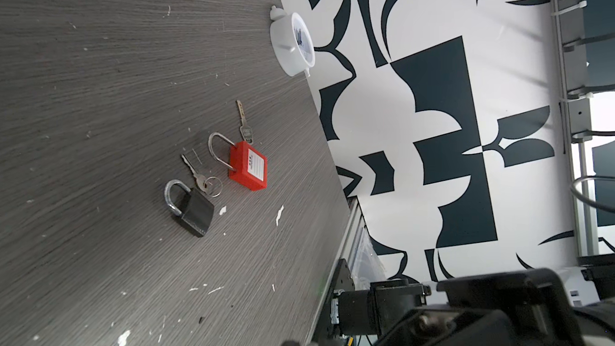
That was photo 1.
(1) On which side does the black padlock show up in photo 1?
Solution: left
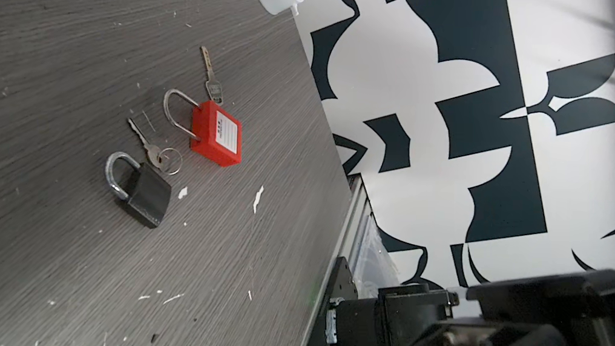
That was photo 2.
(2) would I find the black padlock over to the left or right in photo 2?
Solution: left
